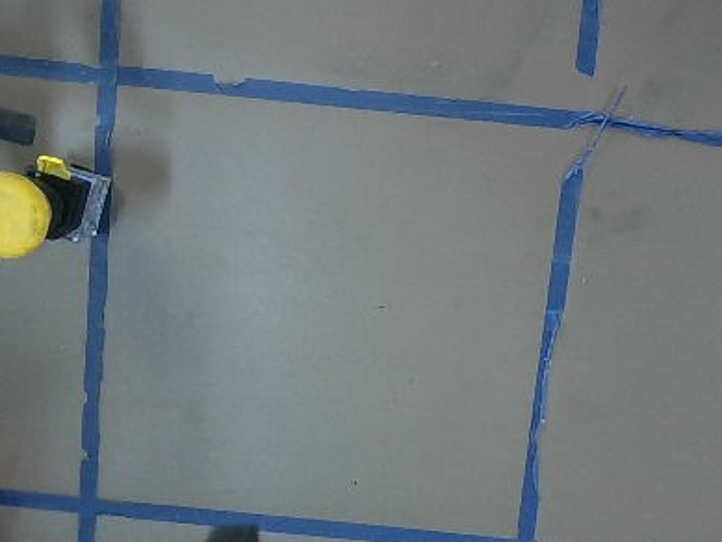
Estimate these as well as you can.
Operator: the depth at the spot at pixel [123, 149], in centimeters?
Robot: 45.9cm
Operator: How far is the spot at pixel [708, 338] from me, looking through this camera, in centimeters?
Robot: 44.4cm
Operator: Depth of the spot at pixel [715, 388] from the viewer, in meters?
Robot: 0.449m
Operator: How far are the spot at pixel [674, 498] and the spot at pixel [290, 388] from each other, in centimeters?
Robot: 21.8cm
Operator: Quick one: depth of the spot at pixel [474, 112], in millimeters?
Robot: 435mm
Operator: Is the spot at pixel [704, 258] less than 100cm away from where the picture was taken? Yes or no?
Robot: yes
